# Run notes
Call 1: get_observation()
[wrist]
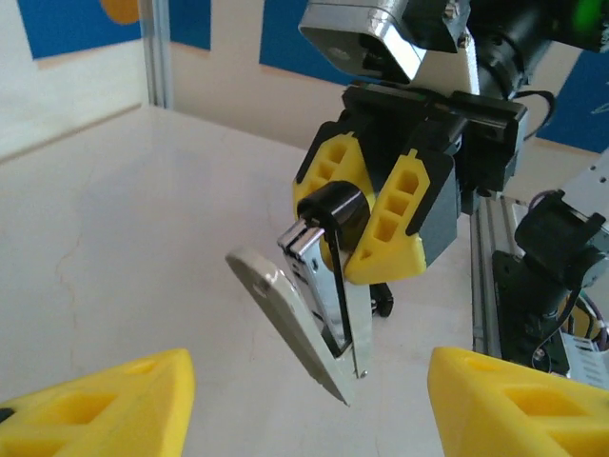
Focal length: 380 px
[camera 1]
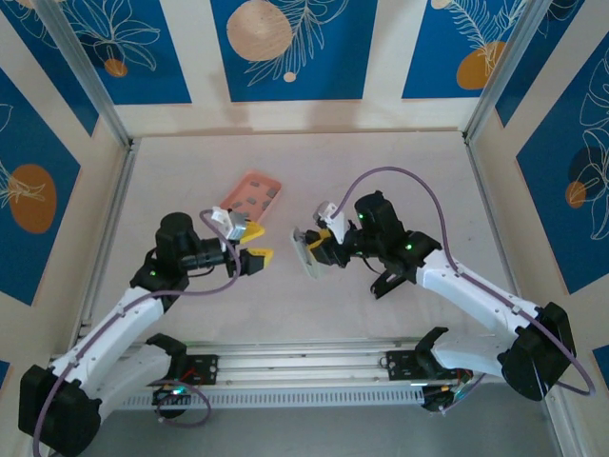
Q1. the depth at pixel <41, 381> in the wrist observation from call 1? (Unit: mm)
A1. 316 millimeters

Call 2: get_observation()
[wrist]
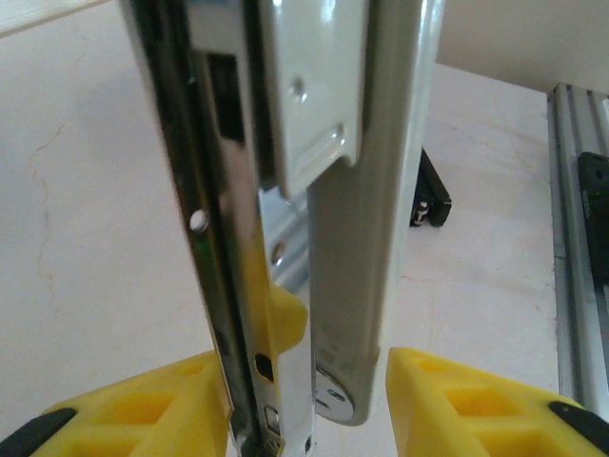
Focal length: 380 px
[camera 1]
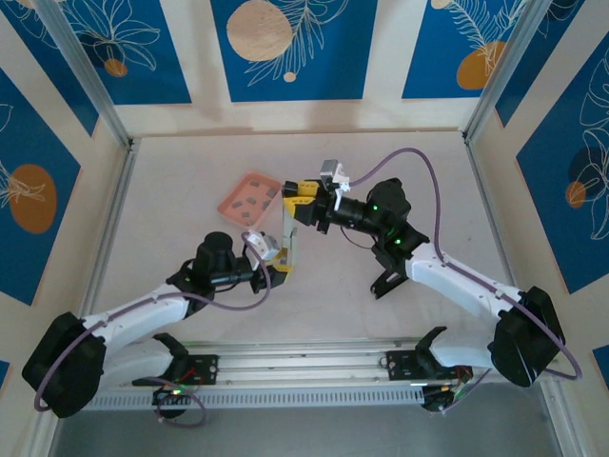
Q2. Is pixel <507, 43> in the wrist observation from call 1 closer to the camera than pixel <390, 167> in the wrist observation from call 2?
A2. no

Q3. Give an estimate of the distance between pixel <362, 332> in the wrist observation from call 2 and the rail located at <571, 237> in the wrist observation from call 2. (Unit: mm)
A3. 349 millimeters

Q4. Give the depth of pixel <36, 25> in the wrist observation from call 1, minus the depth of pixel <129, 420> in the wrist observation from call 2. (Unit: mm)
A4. 496 millimeters

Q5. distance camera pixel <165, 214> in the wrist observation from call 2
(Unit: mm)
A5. 313 millimeters

